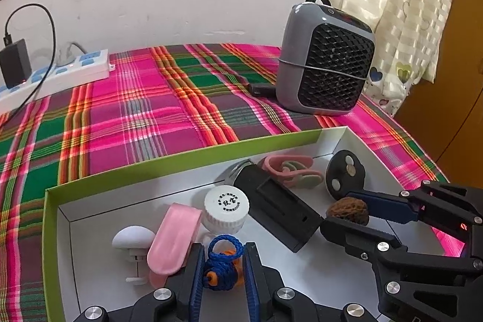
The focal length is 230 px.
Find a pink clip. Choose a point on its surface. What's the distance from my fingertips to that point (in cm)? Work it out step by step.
Where the fingertips would meet: at (222, 251), depth ~ 13.1 cm
Pink clip: at (178, 230), depth ~ 11.3 cm
Forward = object depth - fingertip depth = 11.3 - 13.1 = -1.8 cm
Right of the fingertips ~ -2.2 cm
Down from the fingertips ~ -1.5 cm
Straight-line distance = sqrt(forward**2 + right**2 + down**2) = sqrt((-1.8)**2 + (-2.2)**2 + (-1.5)**2) = 3.2 cm
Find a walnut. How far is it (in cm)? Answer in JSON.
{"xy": [353, 210], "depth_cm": 13.4}
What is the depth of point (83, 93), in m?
0.227
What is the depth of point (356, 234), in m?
0.117
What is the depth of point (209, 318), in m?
0.107
